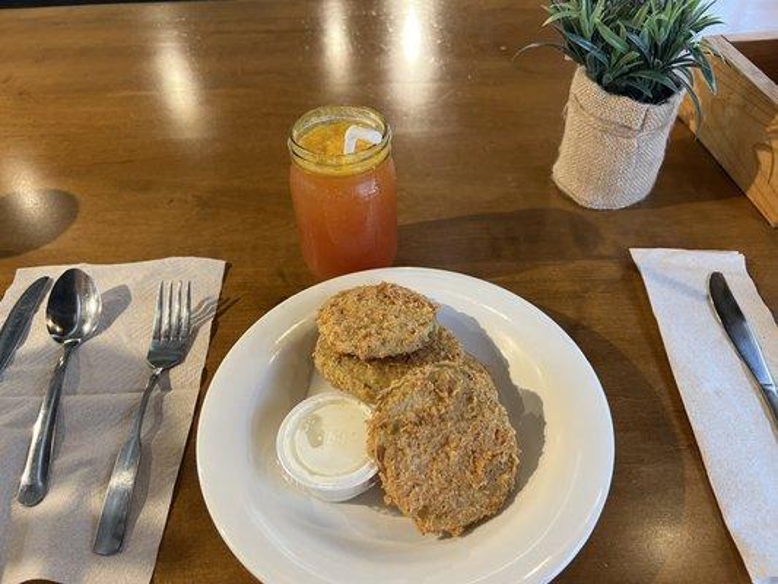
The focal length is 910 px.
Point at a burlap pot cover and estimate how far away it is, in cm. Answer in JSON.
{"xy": [610, 145], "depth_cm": 63.9}
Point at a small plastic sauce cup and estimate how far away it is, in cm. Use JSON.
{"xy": [327, 447], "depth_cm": 51.9}
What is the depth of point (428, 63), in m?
0.84
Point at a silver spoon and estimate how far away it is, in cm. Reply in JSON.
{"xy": [70, 333], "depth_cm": 59.4}
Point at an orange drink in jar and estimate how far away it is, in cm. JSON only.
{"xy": [343, 190], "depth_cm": 59.5}
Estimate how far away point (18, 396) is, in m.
0.57
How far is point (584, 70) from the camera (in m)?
0.63
